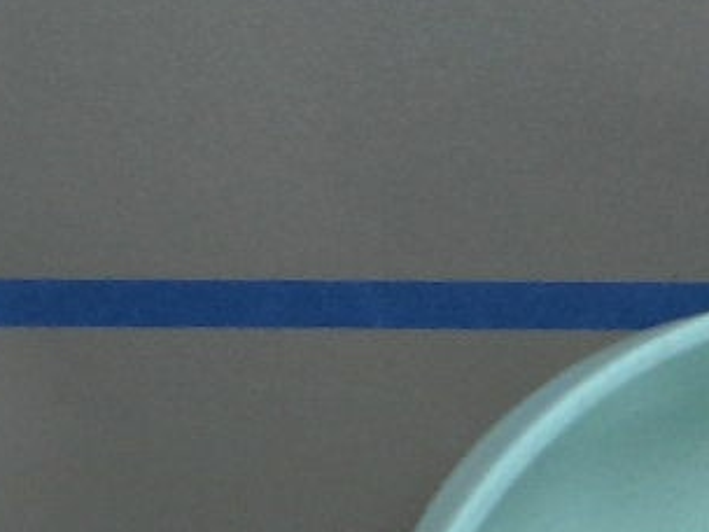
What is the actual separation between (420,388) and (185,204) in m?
0.063

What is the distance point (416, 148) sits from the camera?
0.745 ft

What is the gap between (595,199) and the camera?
0.754ft

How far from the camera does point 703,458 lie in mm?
206

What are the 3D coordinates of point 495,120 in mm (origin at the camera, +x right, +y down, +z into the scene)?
(30, -31, 228)

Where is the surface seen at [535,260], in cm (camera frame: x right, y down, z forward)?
(3.8, -0.1, 23.0)

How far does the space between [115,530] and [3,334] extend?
48 mm

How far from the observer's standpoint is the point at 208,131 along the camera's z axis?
0.224 m

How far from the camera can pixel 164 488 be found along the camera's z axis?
22.9cm

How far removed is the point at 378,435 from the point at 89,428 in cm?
6.1

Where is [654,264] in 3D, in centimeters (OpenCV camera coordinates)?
(6.2, -0.1, 23.2)

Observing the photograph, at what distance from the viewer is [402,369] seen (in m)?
0.230

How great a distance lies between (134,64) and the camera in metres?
0.222

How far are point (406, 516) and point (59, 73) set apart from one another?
0.119 metres

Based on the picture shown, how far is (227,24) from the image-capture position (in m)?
0.223

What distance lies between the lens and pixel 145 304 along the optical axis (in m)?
0.226

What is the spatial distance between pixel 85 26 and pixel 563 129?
0.339 feet

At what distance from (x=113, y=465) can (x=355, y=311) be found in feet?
0.199
